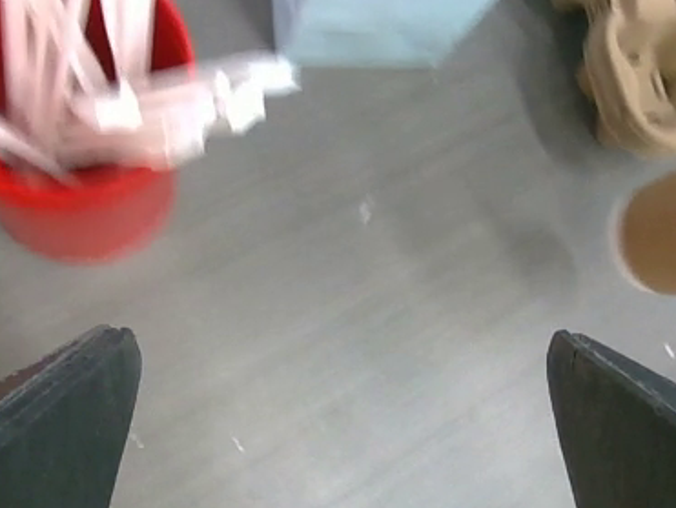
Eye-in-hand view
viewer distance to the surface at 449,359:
46 cm
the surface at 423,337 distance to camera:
46 cm
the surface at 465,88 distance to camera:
50 cm
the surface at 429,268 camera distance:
47 cm
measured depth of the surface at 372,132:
47 cm
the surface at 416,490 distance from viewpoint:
44 cm
